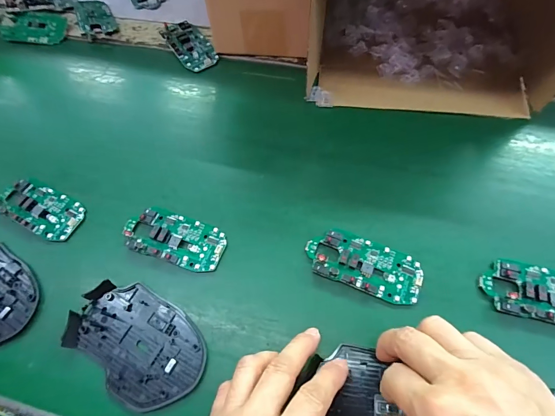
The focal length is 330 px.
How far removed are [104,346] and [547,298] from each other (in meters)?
0.355

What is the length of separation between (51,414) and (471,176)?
41.5cm

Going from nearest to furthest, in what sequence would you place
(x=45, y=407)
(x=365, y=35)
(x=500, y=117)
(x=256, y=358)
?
(x=256, y=358) → (x=45, y=407) → (x=500, y=117) → (x=365, y=35)

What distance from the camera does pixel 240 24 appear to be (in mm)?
372

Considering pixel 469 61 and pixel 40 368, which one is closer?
pixel 40 368

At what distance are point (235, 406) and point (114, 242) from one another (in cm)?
19.4

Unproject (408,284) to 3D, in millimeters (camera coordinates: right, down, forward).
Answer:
(109, 64, 274)

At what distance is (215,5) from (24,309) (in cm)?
35.3

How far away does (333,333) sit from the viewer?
26.6 centimetres

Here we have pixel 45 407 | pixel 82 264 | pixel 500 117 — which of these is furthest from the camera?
pixel 500 117

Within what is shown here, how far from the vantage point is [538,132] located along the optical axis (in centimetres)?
33.4

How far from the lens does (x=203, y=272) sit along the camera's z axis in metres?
0.294

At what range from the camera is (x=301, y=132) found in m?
0.355

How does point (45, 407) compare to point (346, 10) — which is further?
point (346, 10)

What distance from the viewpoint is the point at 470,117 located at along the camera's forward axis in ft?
1.146

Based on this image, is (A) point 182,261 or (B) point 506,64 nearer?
(A) point 182,261

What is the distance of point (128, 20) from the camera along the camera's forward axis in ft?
1.472

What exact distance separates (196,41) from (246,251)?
0.940 feet

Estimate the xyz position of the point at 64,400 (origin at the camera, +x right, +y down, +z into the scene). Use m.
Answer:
(-0.167, 0.152, 0.260)

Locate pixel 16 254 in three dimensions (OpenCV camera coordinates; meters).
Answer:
(-0.246, 0.044, 0.312)

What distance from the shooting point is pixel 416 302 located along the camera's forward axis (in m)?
0.268

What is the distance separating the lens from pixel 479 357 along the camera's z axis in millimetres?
182

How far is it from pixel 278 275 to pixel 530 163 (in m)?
0.267
